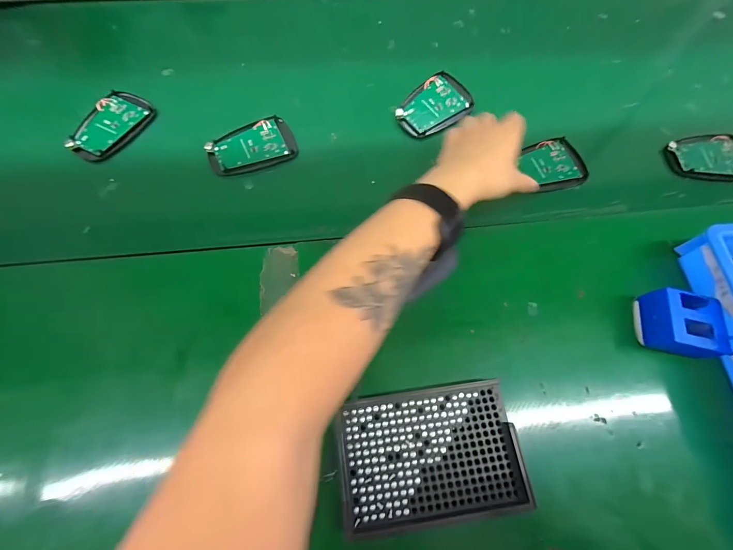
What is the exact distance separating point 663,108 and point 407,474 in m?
0.54

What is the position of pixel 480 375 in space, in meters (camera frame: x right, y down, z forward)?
(0.105, 0.092, 0.296)

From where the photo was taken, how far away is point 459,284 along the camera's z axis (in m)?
0.31

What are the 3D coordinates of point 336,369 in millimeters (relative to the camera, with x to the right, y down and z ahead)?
(-15, 47, 161)

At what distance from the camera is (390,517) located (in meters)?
0.23

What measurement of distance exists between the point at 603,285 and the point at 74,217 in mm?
1008

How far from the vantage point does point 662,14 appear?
0.49 m

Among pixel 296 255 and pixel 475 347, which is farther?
pixel 296 255

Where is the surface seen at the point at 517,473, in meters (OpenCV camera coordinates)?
(0.114, 0.151, 0.247)

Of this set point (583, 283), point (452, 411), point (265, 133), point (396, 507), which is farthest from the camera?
point (265, 133)

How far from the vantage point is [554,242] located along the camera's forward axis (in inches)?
13.09

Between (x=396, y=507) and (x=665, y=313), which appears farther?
(x=665, y=313)

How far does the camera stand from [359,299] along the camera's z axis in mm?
166

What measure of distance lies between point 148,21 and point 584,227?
663mm

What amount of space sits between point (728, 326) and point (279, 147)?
466 mm

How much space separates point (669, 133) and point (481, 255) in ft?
1.05

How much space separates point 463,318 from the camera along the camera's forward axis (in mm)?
307

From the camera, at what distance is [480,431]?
25.8cm

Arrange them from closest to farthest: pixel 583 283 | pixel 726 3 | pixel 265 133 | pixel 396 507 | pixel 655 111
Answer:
pixel 396 507
pixel 583 283
pixel 265 133
pixel 655 111
pixel 726 3

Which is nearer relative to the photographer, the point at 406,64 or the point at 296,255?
the point at 296,255

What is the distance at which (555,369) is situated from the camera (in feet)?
0.95

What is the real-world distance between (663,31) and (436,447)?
25.34 inches

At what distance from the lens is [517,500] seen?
0.24 m
